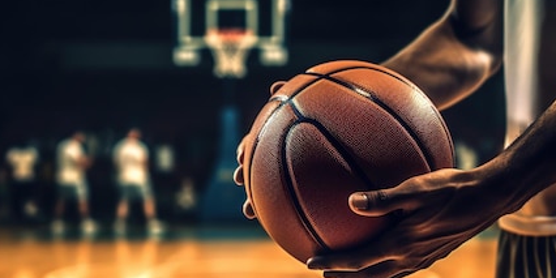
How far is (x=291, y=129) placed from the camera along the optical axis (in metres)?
1.03

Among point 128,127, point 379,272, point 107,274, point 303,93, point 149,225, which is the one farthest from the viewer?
point 128,127

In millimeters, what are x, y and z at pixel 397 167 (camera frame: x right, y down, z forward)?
(166, 40, 964)

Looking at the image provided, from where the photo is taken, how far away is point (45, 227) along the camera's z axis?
9.11 m

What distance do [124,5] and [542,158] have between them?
15849mm

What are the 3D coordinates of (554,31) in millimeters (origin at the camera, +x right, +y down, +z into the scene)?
(416, -161, 1063)

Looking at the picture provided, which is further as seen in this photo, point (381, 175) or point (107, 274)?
point (107, 274)

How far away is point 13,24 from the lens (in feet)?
49.3

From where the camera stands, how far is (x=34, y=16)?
1550 centimetres

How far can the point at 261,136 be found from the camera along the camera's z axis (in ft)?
3.50

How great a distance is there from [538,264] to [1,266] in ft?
16.7

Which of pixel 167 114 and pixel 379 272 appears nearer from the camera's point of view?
pixel 379 272

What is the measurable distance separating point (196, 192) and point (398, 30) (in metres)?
6.88

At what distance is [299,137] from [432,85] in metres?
0.34

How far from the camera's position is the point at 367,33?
1615 cm

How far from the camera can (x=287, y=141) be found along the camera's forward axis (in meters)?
1.02

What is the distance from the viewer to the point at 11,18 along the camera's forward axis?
1494 cm

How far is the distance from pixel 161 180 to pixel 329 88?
439 inches

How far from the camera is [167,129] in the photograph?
13.8 metres

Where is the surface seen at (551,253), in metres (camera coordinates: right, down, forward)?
(0.42, 0.18, 1.06)

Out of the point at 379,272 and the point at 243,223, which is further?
the point at 243,223

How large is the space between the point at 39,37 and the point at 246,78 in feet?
15.7

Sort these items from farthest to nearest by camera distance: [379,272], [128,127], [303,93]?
1. [128,127]
2. [303,93]
3. [379,272]
